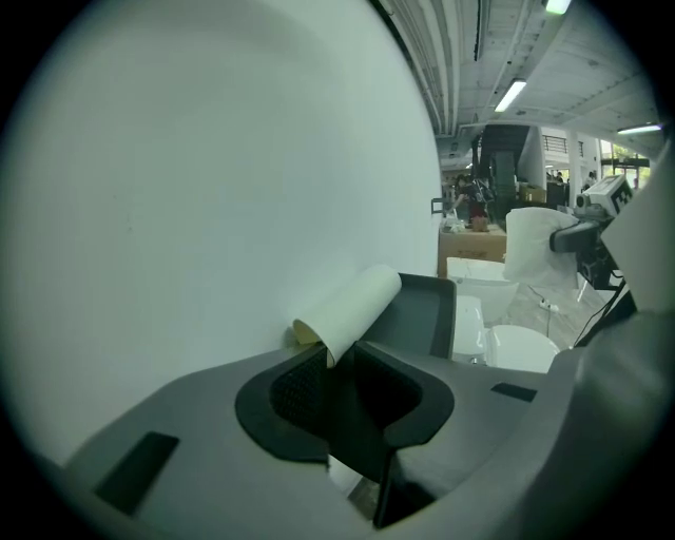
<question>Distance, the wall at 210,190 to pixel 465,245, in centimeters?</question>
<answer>roughly 207.0 cm</answer>
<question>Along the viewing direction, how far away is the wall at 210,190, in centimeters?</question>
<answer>About 5.2 cm.</answer>
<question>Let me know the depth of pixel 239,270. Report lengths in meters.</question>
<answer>It's 0.068 m away.</answer>
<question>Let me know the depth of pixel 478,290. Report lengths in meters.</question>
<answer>I'd say 0.892 m.</answer>
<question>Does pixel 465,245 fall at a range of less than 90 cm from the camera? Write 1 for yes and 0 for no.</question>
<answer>0</answer>
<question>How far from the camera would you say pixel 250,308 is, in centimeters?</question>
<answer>Estimated at 7.4 cm.</answer>
